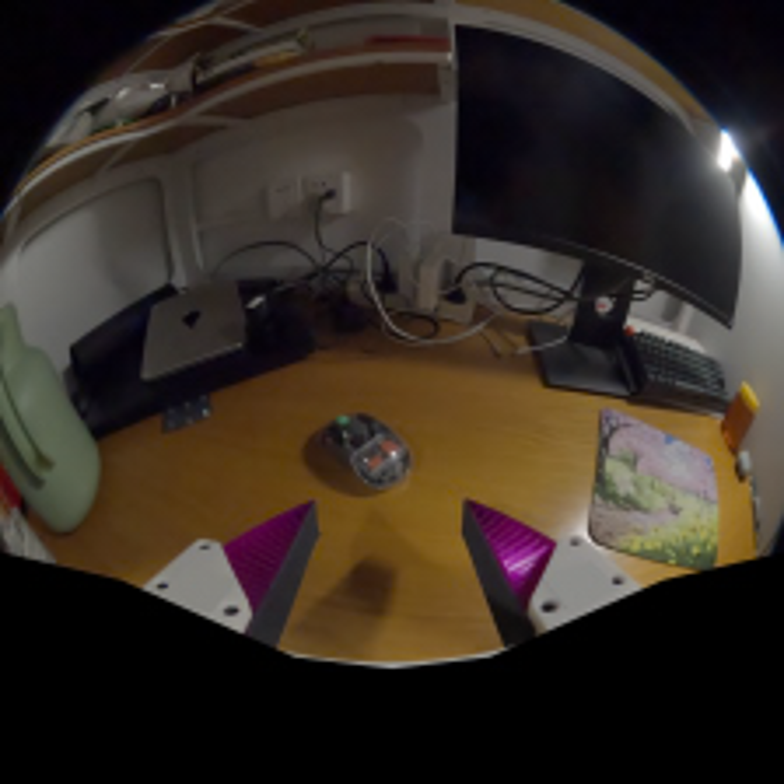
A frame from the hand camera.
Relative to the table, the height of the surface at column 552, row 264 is 4 inches.
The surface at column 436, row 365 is 0 inches above the table.
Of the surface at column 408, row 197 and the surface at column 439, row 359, the surface at column 408, row 197 is higher.
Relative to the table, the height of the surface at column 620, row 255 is 8 inches.
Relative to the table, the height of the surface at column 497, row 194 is 9 inches.
